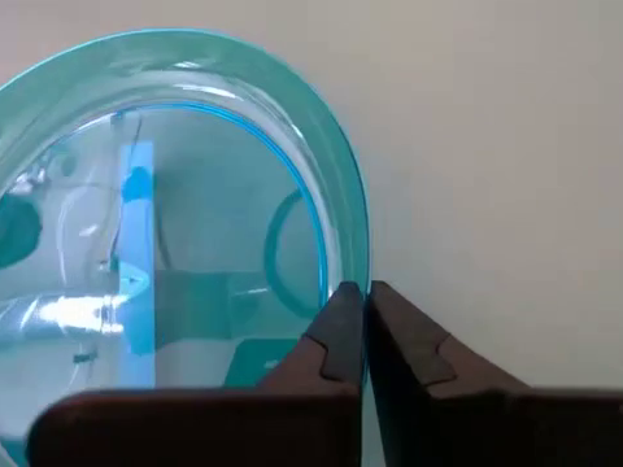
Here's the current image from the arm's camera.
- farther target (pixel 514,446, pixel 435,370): Pixel 435,370.
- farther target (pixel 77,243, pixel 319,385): Pixel 77,243.
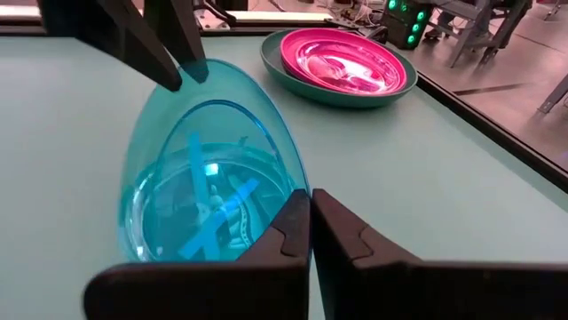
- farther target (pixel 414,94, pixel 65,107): Pixel 414,94.
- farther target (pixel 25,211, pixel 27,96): Pixel 27,96.
